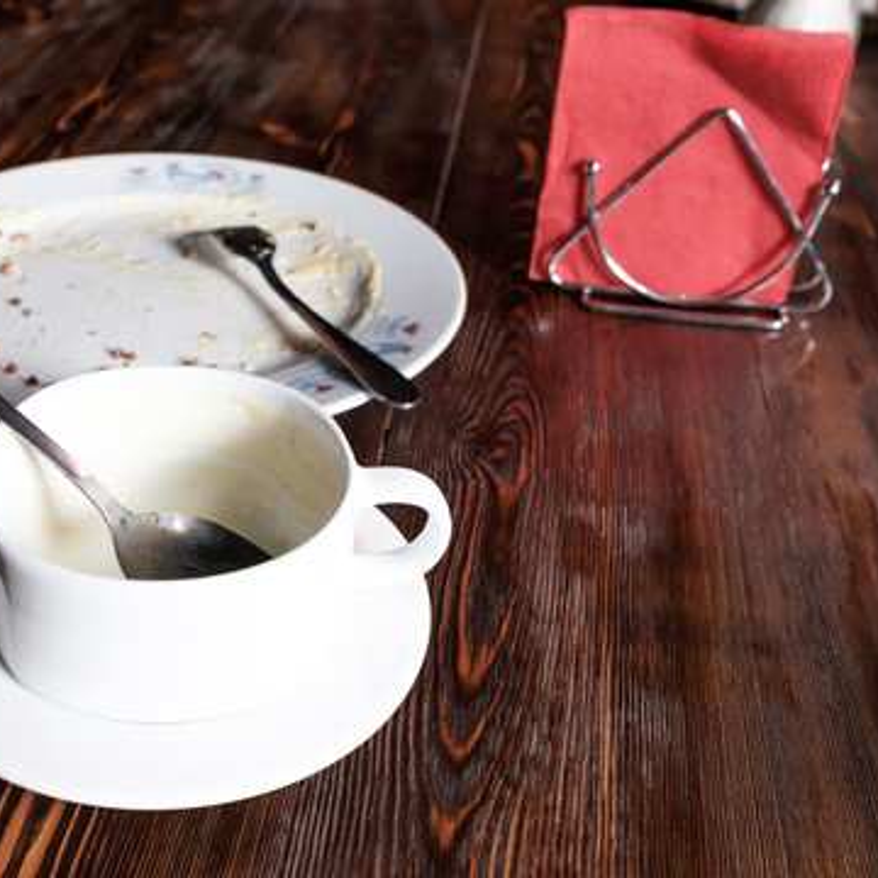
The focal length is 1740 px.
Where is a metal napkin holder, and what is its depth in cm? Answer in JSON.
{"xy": [715, 303], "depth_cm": 70.2}
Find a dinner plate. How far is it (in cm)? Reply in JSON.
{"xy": [142, 286], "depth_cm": 71.0}
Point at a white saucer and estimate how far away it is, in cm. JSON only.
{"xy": [154, 754], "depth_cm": 47.5}
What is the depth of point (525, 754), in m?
0.52
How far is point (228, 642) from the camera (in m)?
0.47
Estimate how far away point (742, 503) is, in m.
0.60
